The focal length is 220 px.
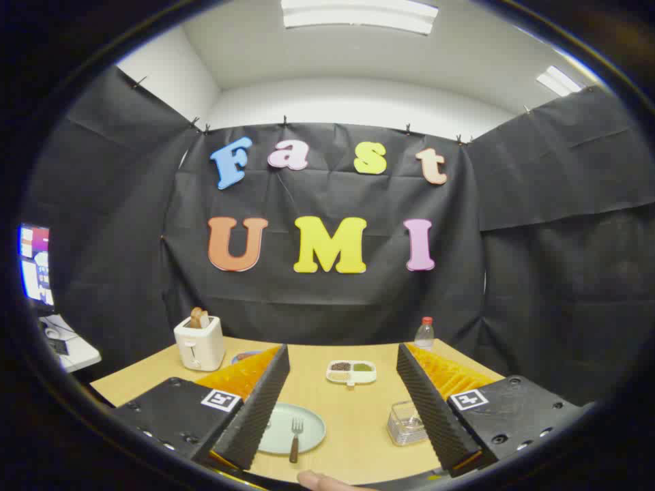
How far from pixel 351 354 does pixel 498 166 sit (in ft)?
4.363

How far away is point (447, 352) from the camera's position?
2.273 feet

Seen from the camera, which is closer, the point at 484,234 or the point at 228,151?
the point at 484,234

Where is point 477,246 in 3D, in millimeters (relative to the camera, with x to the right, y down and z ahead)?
(818, 2, 1008)

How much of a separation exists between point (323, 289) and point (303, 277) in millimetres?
113

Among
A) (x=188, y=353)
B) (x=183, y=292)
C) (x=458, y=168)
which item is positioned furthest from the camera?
(x=458, y=168)

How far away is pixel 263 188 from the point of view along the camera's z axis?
1115 mm

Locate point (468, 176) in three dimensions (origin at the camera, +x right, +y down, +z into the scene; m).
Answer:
(0.844, -0.492, 1.078)

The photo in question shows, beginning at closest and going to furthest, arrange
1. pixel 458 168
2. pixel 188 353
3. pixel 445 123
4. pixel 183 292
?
pixel 188 353, pixel 183 292, pixel 458 168, pixel 445 123

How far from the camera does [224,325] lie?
953mm

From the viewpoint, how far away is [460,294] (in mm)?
981

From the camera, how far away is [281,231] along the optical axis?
1067 mm

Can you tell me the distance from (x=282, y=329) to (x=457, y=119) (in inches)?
80.01

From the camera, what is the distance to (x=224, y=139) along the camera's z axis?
1.171 meters

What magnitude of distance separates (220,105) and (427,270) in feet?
6.900

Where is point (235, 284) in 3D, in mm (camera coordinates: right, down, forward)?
(-456, 211, 997)

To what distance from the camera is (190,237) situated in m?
0.999

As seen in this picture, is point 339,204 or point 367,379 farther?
point 339,204

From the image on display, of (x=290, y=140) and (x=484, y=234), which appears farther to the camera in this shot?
(x=290, y=140)

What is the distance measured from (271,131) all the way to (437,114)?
1.233 meters

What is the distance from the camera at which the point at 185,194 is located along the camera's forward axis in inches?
40.53

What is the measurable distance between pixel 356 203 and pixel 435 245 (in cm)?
49.1

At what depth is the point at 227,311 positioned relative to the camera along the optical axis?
3.172 feet
